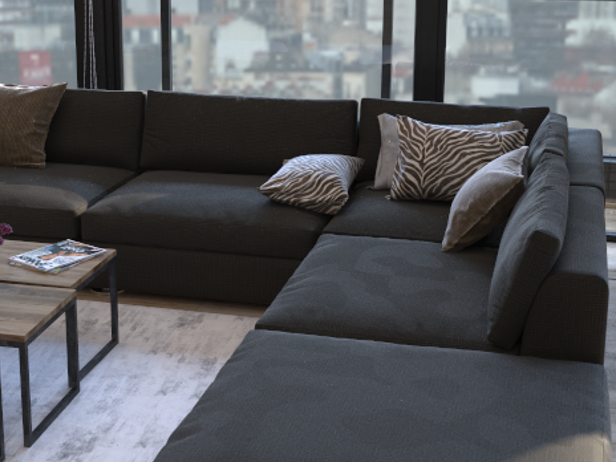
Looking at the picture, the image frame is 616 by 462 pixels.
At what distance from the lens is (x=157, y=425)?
11.7ft

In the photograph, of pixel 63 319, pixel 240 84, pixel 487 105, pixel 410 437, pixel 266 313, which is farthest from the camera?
pixel 240 84

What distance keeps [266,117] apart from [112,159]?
2.42 feet

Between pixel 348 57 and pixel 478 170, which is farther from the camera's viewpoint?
pixel 348 57

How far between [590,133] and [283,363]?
2.29 metres

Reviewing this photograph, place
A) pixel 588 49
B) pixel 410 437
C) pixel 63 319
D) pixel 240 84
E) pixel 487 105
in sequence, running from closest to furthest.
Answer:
pixel 410 437 → pixel 63 319 → pixel 487 105 → pixel 588 49 → pixel 240 84

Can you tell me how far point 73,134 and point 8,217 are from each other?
2.39 ft

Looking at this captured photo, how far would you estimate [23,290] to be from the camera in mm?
3678

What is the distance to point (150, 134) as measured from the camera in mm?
5178

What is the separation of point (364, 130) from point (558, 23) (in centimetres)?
103

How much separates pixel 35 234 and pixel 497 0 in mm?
2285

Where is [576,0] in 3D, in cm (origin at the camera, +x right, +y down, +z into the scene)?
(117, -101, 521)

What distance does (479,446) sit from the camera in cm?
269

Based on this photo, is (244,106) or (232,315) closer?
(232,315)

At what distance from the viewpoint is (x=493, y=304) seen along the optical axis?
3.36 metres

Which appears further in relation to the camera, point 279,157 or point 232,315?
point 279,157

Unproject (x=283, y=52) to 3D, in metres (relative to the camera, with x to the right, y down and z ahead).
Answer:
(-0.12, -0.85, 5.56)

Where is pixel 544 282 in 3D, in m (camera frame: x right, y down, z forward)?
(0.64, 0.14, 3.25)

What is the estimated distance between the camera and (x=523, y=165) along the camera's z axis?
4250mm

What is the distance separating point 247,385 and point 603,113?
2.90 meters

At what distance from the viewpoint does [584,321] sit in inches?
128

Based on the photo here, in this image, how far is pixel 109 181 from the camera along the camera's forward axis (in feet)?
16.5

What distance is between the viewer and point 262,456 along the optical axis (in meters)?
2.63
